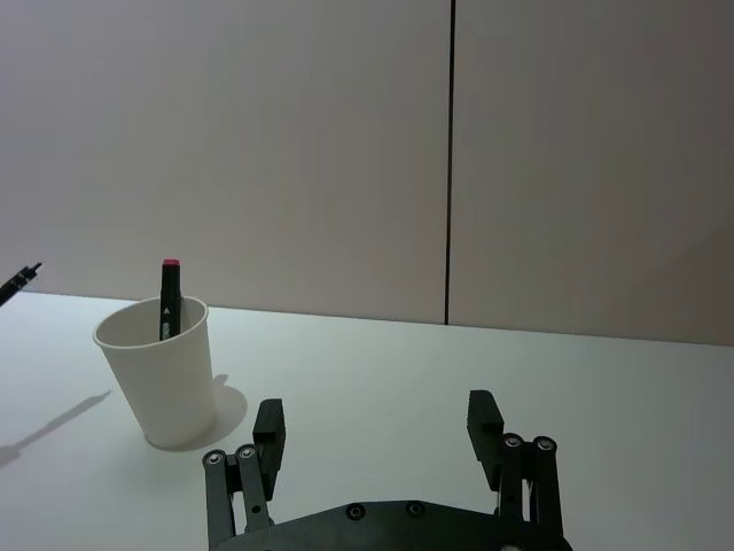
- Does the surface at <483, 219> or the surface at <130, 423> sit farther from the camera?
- The surface at <483, 219>.
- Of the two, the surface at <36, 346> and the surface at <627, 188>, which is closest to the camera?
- The surface at <627, 188>.
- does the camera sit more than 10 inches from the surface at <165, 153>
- Yes.
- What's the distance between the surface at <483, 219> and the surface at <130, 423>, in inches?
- 16.4 inches.
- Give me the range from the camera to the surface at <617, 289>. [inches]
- 19.4 inches.
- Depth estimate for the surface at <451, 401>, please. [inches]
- 17.4 inches.
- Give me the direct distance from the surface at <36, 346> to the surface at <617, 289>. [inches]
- 27.3 inches.
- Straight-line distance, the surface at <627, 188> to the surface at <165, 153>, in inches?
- 20.5 inches.
